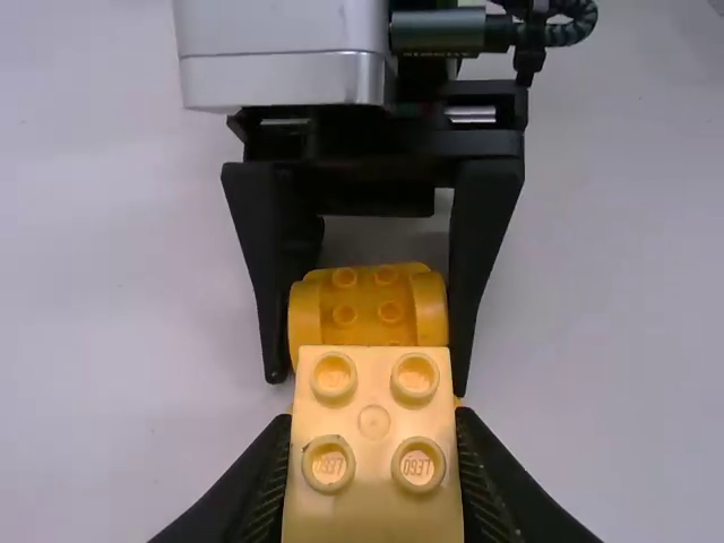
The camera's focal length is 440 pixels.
* **fingertips to the pale yellow block near <373, 488>:** 16 mm
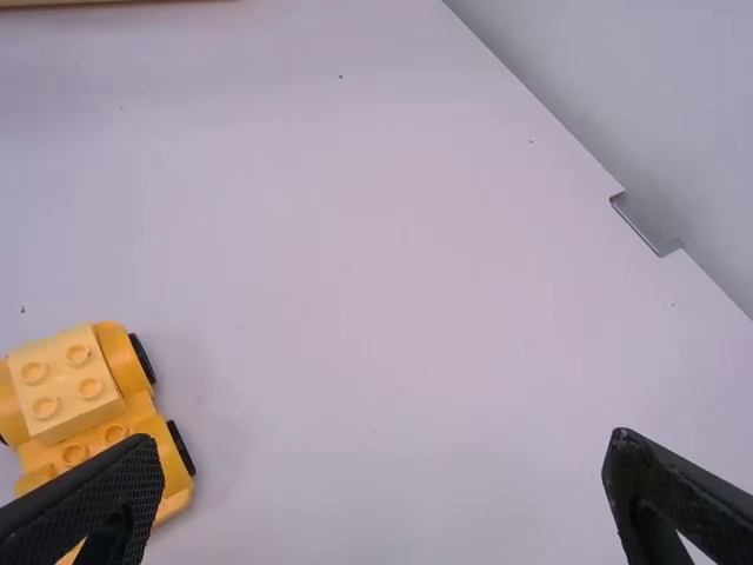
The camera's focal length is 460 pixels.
* **fingertips to the car near <73, 394>:** 149 mm
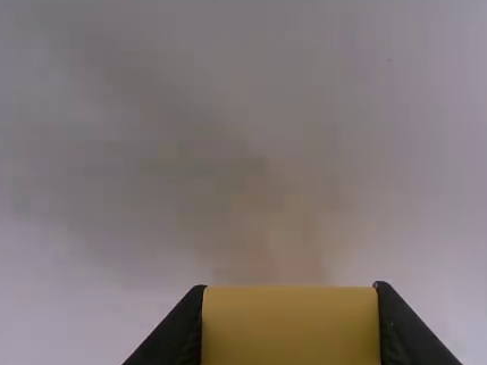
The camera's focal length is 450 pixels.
* **fingertips to the yellow block near <291, 351>:** 15 mm
